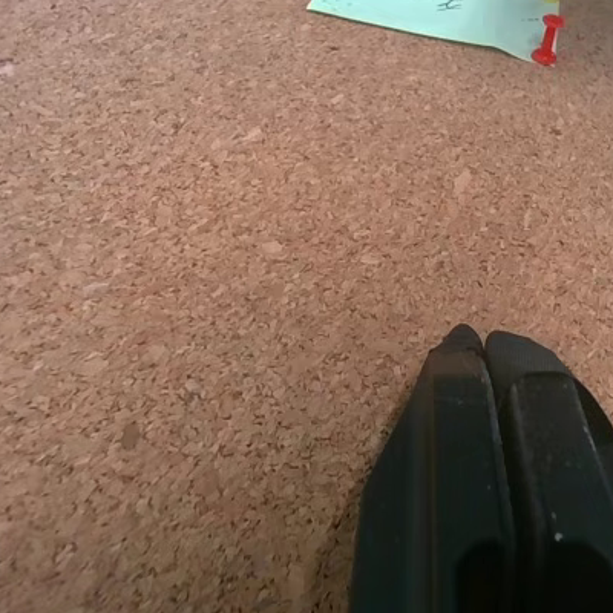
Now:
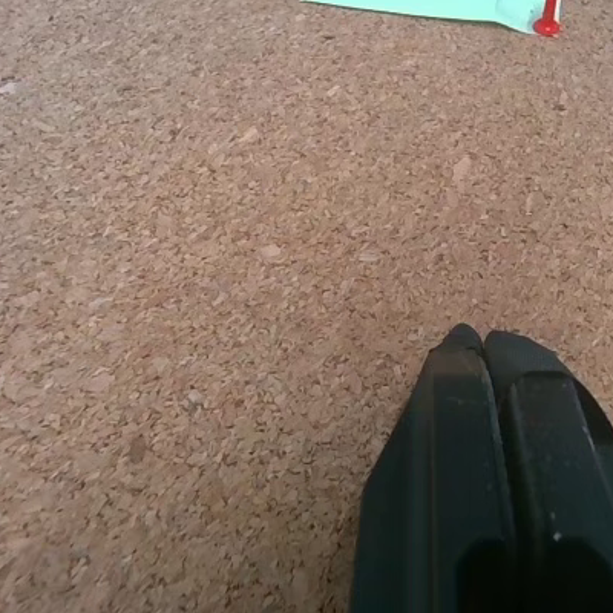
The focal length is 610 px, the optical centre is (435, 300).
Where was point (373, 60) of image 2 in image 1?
[376, 73]
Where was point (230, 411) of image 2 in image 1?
[228, 402]
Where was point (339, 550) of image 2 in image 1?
[336, 546]
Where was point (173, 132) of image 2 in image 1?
[176, 126]
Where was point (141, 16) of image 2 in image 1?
[146, 12]
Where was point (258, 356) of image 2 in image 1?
[257, 349]
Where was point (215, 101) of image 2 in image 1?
[219, 99]
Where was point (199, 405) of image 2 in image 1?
[196, 395]
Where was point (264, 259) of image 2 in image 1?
[265, 255]
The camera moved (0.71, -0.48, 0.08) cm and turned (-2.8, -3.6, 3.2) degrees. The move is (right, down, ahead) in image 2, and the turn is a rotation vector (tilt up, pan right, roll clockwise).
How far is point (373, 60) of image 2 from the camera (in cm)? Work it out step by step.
Match in image 1: (376, 73)
Lens distortion: small
Corrected for the turn = (376, 73) rotated by (2.8, 3.6, -3.2) degrees = (400, 42)
Disparity in x = 400 - 373 = 27 px
Pixels from centre = 400 - 435 = -35 px
Depth = (focal length * move right - pixels from centre * move ahead) / disparity = (610 * 0.71 - (-35) * 0.08) / 27 = (433.1 - (-2.8)) / 27 = 435.9 / 27 = 16.1 cm
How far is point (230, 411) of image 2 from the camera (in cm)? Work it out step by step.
Match in image 1: (228, 402)
Lens distortion: small
Corrected for the turn = (228, 402) rotated by (2.8, 3.6, -3.2) degrees = (276, 380)
Disparity in x = 276 - 230 = 46 px
Pixels from centre = 276 - 435 = -159 px
Depth = (focal length * move right - pixels from centre * move ahead) / disparity = (610 * 0.71 - (-159) * 0.08) / 46 = (433.1 - (-12.72)) / 46 = 445.82 / 46 = 9.7 cm
